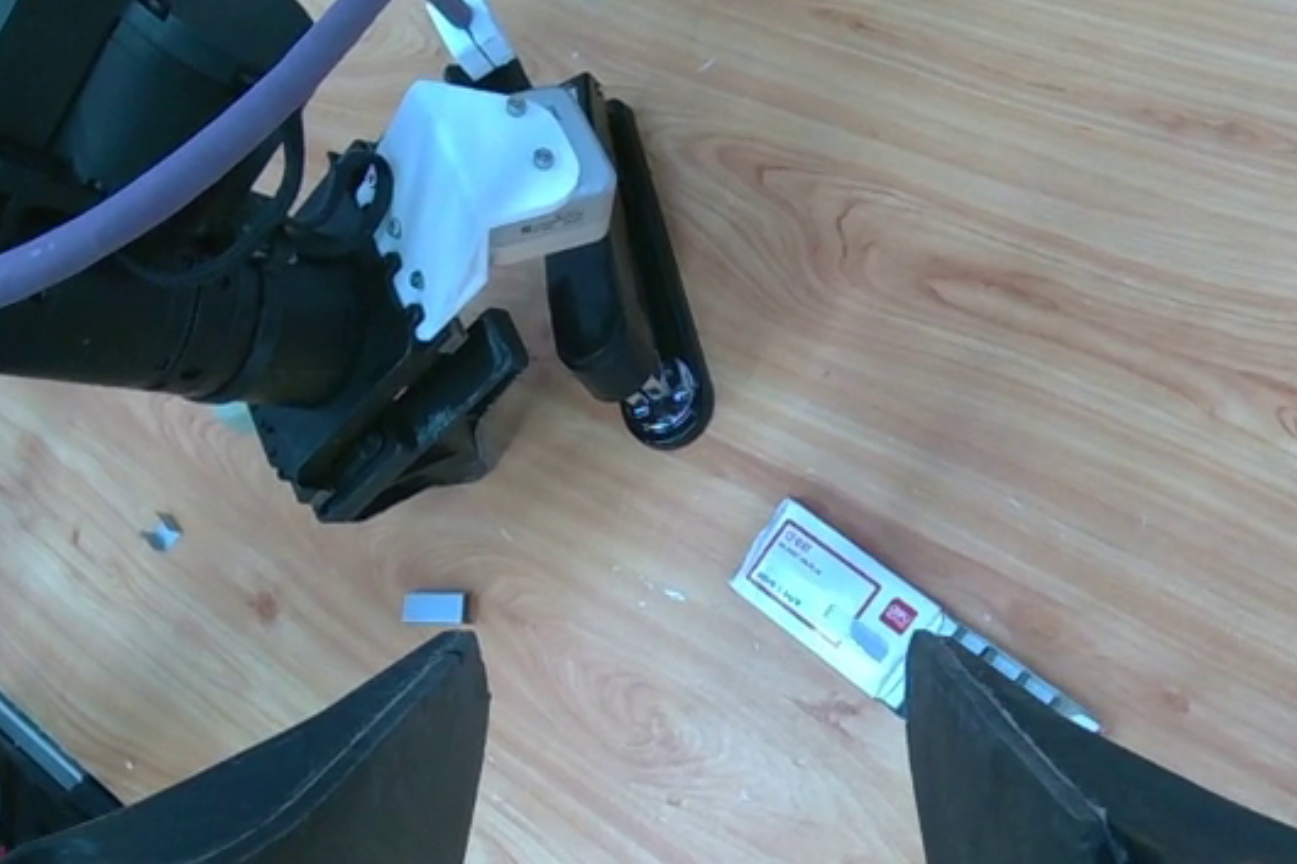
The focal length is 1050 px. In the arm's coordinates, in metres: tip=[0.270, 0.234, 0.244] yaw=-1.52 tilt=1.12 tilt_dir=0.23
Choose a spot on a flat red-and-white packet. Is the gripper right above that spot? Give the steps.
Flat red-and-white packet: pixel (843, 593)
Spot straight below the gripper: (921, 716)
Gap right in the picture ≈ -0.023 m
Gap up in the picture ≈ 0.042 m
Picture right, in the arm's axes = (cos(yaw), sin(yaw)) = (cos(-1.52), sin(-1.52)) = (0.051, -0.999)
Picture up, in the arm's axes = (-sin(yaw), cos(yaw)) = (0.999, 0.051)
Move = gap right × picture right + gap up × picture up = -0.023 × (0.051, -0.999) + 0.042 × (0.999, 0.051) = (0.041, 0.025) m
Goal = tip + move = (0.270, 0.234) + (0.041, 0.025) = (0.311, 0.259) m
Length of the move = √(0.041² + 0.025²) = 0.048 m
Lined up (within 0.02 m)? 0.048 ≥ 0.02, so no
